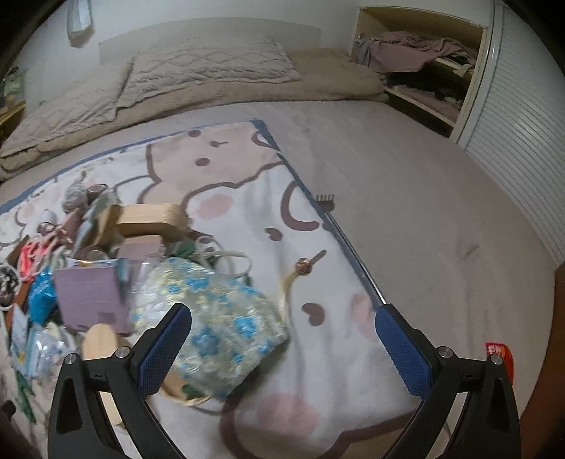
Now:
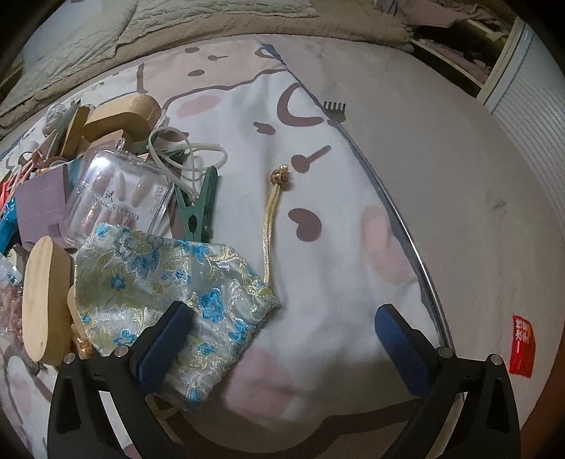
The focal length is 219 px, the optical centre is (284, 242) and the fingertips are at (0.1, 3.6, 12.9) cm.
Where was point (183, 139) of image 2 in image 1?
[211, 244]
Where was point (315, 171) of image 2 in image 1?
[316, 271]
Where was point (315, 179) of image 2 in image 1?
[317, 278]
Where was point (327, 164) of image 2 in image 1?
[325, 264]
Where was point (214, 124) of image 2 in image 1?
[233, 228]
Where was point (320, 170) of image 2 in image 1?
[320, 269]
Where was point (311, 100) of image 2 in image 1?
[307, 201]
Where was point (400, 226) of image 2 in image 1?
[379, 299]
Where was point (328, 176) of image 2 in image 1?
[326, 275]
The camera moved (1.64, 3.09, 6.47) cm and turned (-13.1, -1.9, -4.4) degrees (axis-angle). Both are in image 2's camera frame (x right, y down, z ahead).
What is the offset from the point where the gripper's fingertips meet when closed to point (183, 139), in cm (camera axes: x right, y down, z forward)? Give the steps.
Match in image 1: (211, 244)
Lens distortion: too large to triangulate
Estimated depth ≈ 15.0 cm
Right of the camera ≈ -8.3 cm
Down from the camera ≈ -8.4 cm
From the fingertips = (right, down, depth) − fingertips = (-8.3, -8.4, 15.0) − (0.1, 3.6, 12.9) = (-8.4, -12.0, 2.1) cm
Between the fingers? no
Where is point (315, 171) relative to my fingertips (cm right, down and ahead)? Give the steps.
Match in image 1: (316, 271)
Lens distortion: too large to triangulate
Estimated depth ≈ 14.2 cm
Right of the camera ≈ 2.1 cm
Down from the camera ≈ -4.8 cm
From the fingertips = (right, down, depth) − fingertips = (2.1, -4.8, 14.2) − (0.1, 3.6, 12.9) = (2.0, -8.4, 1.3) cm
Between the fingers? no
